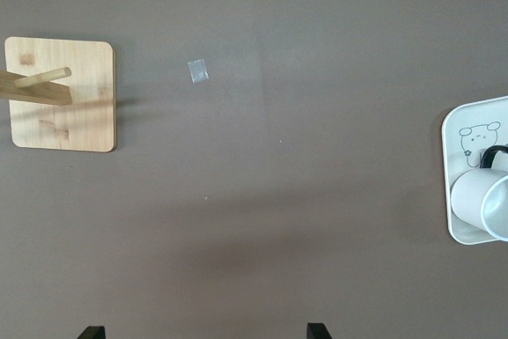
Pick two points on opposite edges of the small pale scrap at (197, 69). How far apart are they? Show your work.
Real span ≈ 3.1 cm
Endpoints: (195, 60), (201, 81)
Span in pixels = √((201 - 195)² + (81 - 60)²) = 22 px
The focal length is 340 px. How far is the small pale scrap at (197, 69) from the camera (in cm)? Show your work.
Distance from the camera = focal length · real span / span in pixels = 340 · 3.1 / 22 = 47.9 cm
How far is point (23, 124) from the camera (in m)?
0.523
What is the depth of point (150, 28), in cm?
49.4
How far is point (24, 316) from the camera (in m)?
0.601
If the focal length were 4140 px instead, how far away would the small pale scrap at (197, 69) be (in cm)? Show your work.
Distance from the camera = focal length · real span / span in pixels = 4140 · 3.1 / 22 = 583.4 cm
